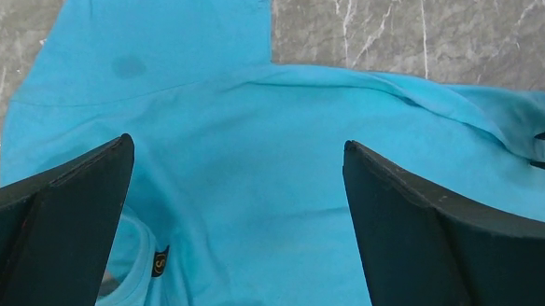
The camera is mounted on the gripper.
Question: Image-space vertical direction needed to move the teal cloth seen at (156, 52) onto the small black label seen at (160, 257): up or down?
Options: up | down
Answer: down

Question: Would the small black label seen at (160, 257) be to the left of the fingers in this picture?
Options: No | Yes
Answer: Yes

Question: How should the gripper move laterally to back off from the teal cloth seen at (156, 52): to the right or to the left?
Options: right | left
Answer: right

Question: Is the gripper's fingertip position short of the teal cloth seen at (156, 52) after moving 31 cm forward?
Options: No | Yes
Answer: No

